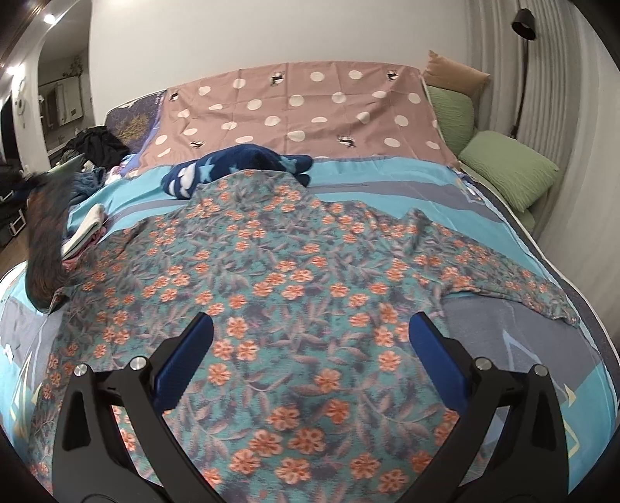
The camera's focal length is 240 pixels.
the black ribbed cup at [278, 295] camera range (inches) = not in frame
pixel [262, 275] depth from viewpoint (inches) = 9.8
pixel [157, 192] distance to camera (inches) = 25.1
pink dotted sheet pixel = [310, 108]
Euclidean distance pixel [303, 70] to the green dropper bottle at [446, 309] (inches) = not in this picture
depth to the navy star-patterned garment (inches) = 15.2
